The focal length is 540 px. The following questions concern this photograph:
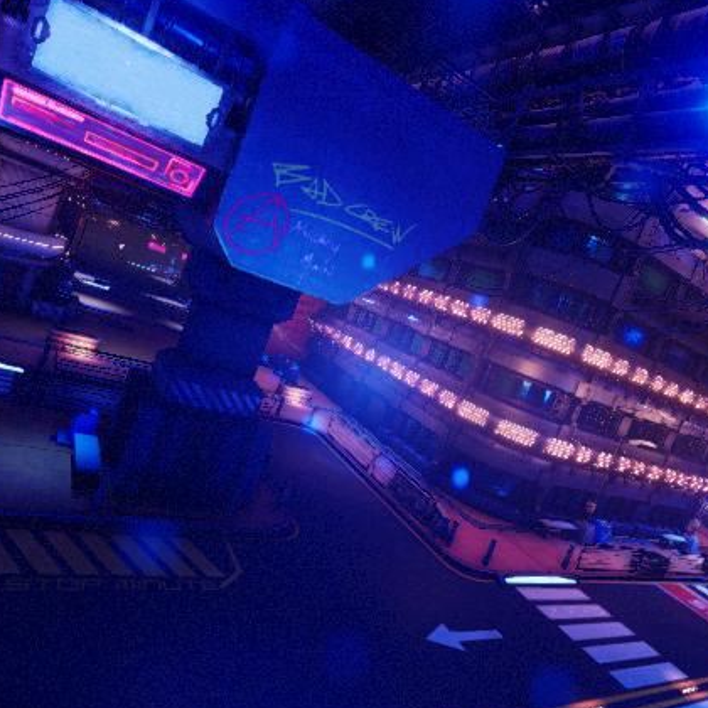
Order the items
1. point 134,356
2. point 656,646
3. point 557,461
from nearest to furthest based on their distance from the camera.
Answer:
point 656,646 → point 557,461 → point 134,356

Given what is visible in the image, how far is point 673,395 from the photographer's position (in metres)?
27.8

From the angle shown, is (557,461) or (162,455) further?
(557,461)

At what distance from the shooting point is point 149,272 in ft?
265

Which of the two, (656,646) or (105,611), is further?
(656,646)

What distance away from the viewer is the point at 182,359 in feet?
56.6

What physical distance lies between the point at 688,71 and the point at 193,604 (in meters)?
17.9

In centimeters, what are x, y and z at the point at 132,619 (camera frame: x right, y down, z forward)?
(-456, 556, 1184)

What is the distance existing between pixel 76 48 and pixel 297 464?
1735 cm

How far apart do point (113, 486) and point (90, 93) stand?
1046 centimetres

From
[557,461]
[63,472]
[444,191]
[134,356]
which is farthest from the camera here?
[134,356]

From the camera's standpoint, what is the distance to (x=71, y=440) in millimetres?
18259

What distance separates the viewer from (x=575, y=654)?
52.9 ft

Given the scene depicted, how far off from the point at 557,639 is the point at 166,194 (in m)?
17.3

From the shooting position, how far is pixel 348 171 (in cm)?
1407

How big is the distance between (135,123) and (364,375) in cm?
2528

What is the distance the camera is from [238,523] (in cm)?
1692

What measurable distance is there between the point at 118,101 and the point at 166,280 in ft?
222

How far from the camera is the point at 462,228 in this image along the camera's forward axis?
16.1 metres

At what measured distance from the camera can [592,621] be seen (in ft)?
61.6

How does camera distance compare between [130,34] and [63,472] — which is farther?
[63,472]

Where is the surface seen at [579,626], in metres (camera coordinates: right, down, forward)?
(7.88, 9.48, 18.06)

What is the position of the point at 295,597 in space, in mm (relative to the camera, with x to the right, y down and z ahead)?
(-1457, 6417, 14432)
